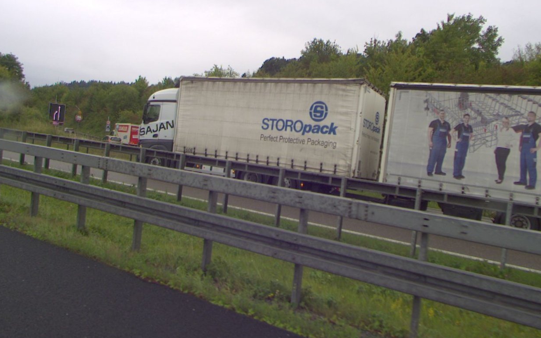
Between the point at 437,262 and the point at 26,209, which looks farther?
the point at 26,209

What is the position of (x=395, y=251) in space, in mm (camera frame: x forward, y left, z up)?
(7338, -2120, -1343)

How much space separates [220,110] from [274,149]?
2.83m

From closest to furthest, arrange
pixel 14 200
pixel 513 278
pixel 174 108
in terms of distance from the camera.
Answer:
pixel 513 278 < pixel 14 200 < pixel 174 108

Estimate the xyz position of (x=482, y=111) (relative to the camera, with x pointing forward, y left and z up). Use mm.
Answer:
(12037, -5896, 1536)

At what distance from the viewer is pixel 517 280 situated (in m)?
6.53

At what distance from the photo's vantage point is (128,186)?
11.5 metres

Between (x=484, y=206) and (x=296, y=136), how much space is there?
8.38 m

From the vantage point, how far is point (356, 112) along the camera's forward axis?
45.4ft

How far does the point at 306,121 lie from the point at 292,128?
22.7 inches

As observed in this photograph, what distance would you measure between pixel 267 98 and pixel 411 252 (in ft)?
30.1

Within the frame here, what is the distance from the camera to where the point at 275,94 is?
1537 cm

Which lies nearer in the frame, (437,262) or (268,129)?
(437,262)

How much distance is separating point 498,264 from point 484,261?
211 mm

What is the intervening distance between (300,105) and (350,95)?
1777mm

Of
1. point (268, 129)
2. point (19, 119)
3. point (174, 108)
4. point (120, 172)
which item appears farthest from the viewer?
point (19, 119)

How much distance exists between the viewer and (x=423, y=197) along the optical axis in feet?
24.3

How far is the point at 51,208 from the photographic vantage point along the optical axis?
9444 mm

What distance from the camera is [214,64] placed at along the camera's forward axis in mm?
67312

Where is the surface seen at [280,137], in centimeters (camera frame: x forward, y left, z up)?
(1516, -36, 107)

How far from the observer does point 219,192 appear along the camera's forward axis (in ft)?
17.3

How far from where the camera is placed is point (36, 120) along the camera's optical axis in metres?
40.5
